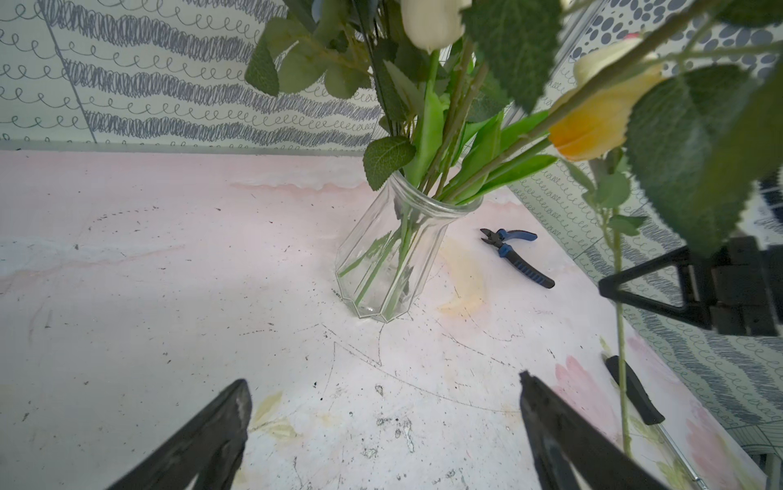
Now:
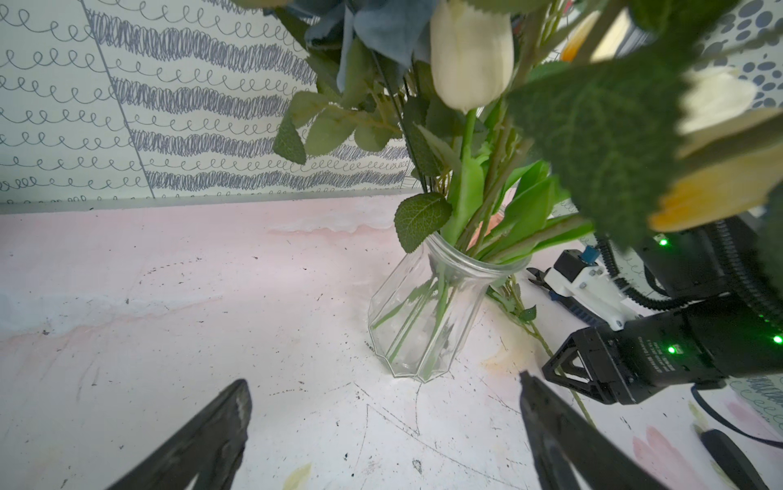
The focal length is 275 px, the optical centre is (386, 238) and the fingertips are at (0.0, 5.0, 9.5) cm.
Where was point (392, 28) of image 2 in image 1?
out of view
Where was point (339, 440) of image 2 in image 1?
[308, 371]
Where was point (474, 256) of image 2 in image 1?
[435, 198]
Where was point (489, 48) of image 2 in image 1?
out of view
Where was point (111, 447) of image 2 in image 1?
[75, 383]
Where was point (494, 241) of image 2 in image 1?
[452, 186]
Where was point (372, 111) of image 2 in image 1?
[344, 51]
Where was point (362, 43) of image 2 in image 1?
out of view
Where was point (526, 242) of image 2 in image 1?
[477, 176]
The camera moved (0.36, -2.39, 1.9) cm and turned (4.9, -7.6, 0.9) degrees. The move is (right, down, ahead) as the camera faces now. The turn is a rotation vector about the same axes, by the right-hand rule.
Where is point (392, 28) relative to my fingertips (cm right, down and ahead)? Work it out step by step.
Same point in image 1: out of view, so can't triangulate
Depth ≈ 10.0 cm
Right of the camera ≈ 0.2 cm
Down from the camera ≈ -7.1 cm
From the fingertips = (right, down, depth) - fingertips = (0.2, -7.1, 10.0) - (0.0, 5.0, 9.5) = (0.2, -12.1, 0.5) cm
Is that point where the fingertips would close? no
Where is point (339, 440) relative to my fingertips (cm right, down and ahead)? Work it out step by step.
Same point in image 1: (308, 371)
Lens distortion: small, but non-square pixels can throw off triangulation
Depth ≈ 25.0 cm
Right of the camera ≈ -4.3 cm
Down from the camera ≈ 17.2 cm
From the fingertips = (right, down, depth) - fingertips = (-4.3, 17.2, 25.0) - (0.0, 5.0, 9.5) = (-4.3, 12.2, 15.5) cm
Is that point where the fingertips would close? no
